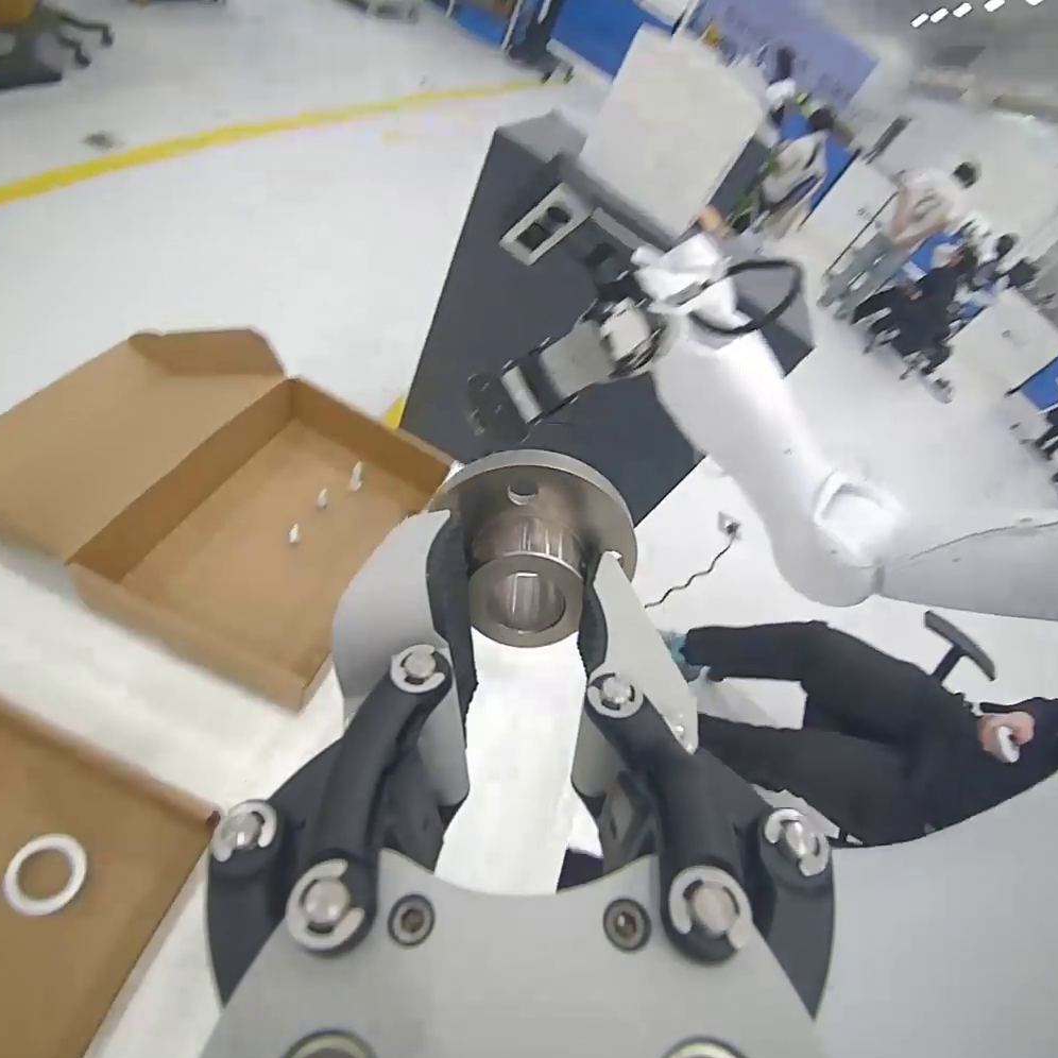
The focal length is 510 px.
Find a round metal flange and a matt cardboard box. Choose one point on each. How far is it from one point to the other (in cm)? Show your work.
Round metal flange: pixel (538, 515), depth ≈ 13.5 cm
Matt cardboard box: pixel (165, 468), depth ≈ 46.5 cm
Difference in the image plane ≈ 34.4 cm
Depth difference = 46.5 - 13.5 = 33.0 cm
Straight-line distance = sqrt(difference in the image plane^2 + depth difference^2) = sqrt(34.4^2 + 33.0^2) = 47.7 cm
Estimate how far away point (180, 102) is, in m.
2.260
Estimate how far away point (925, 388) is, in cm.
442.1
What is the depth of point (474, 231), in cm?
102.5
